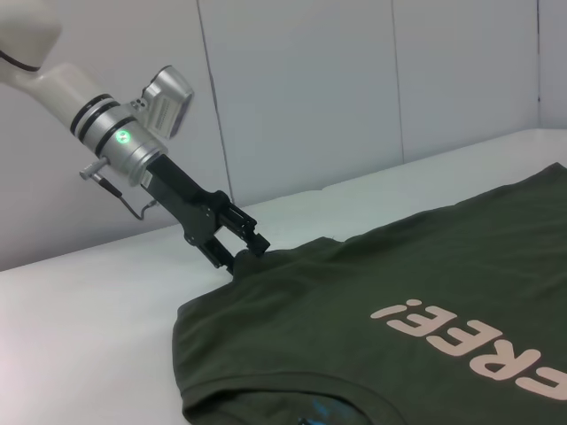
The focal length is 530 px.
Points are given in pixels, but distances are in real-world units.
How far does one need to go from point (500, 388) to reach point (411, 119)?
2.727ft

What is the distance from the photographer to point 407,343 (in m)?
0.416

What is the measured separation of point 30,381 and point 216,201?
0.790ft

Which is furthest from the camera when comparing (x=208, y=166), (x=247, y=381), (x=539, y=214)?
(x=208, y=166)

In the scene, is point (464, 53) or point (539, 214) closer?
point (539, 214)

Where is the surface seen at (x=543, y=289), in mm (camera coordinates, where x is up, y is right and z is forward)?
(-66, 221, 471)

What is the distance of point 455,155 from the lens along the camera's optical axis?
1096mm

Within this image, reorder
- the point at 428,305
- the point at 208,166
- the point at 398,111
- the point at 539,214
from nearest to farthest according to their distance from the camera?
the point at 428,305, the point at 539,214, the point at 208,166, the point at 398,111

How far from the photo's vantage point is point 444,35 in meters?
1.104

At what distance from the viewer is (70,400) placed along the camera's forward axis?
16.58 inches

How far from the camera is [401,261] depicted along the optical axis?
0.579 meters

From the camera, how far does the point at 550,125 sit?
1.226 meters

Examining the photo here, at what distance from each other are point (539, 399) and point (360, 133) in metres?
0.776

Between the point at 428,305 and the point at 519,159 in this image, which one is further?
the point at 519,159

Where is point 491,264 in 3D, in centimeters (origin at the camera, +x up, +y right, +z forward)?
(-5.1, 20.2, 54.0)

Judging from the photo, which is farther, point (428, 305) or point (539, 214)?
point (539, 214)

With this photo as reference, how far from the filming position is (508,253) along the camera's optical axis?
0.563 metres

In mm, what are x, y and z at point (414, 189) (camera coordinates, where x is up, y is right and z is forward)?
(41, 207, 889)

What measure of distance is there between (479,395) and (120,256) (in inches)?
21.83

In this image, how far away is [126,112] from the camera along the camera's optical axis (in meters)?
0.577

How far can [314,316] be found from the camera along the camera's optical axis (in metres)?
0.481

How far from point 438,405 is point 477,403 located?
0.080 ft

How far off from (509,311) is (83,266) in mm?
548
